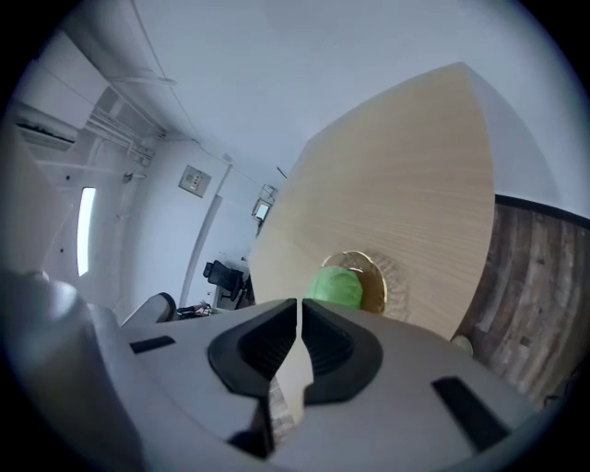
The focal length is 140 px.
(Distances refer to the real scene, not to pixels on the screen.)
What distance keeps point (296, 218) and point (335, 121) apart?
644mm

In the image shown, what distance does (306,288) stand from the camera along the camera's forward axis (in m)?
0.30

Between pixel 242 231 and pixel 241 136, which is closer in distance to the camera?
pixel 241 136

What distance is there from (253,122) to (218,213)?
2.33 m

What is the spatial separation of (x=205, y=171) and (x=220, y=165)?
1.160ft

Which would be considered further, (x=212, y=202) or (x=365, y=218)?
(x=212, y=202)

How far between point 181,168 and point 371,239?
11.578 feet

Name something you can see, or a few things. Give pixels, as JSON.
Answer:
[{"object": "vegetable", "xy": [334, 289]}]

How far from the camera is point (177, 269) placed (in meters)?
2.65

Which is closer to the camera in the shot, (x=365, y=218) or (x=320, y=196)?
(x=365, y=218)

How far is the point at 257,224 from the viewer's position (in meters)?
3.26

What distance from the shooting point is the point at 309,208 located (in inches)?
17.82

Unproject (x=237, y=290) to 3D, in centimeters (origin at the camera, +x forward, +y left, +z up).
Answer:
(270.7, 128.1, -121.7)

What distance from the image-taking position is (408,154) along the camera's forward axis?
0.20 meters

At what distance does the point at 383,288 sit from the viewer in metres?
0.17

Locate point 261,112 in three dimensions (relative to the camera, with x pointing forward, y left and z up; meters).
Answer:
(0.838, 0.275, 0.931)

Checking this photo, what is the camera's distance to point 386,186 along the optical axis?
22.2cm

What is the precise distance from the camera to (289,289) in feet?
1.17
